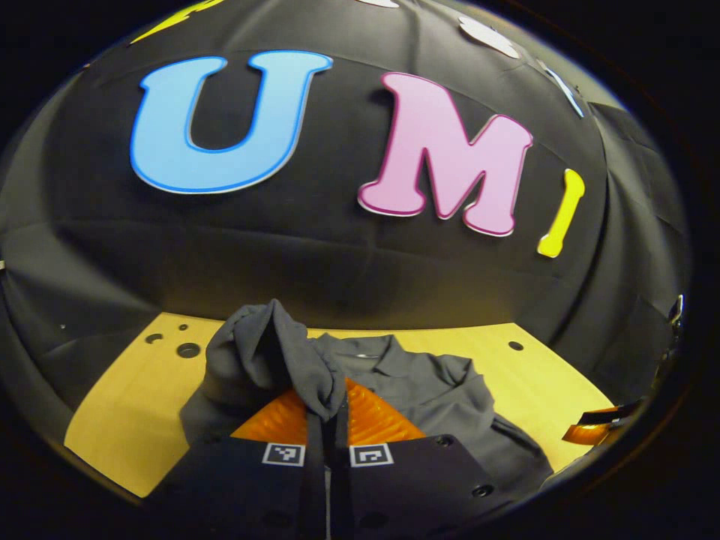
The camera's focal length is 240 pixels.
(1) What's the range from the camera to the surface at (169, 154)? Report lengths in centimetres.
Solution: 24.0 cm
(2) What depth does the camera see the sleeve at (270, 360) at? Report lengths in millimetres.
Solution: 114 mm
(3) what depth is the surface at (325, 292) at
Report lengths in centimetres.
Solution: 46.8 cm
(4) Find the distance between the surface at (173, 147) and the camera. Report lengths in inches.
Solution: 9.4 in
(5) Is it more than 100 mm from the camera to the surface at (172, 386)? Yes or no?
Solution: yes
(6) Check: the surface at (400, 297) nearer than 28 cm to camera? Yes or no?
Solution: no
